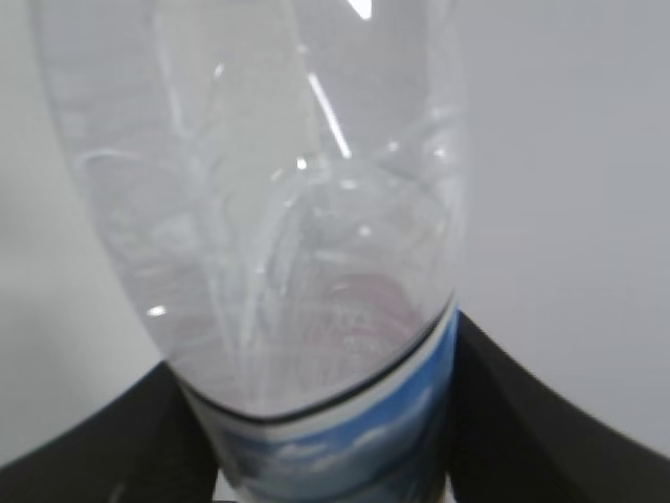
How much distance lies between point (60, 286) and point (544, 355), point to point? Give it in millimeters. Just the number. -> 257
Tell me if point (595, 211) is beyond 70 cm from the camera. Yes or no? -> no
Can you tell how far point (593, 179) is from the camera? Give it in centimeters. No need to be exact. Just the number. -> 28
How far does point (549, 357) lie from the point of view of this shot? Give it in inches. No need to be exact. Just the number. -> 12
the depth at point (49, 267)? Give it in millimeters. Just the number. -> 189
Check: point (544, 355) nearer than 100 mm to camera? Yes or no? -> no
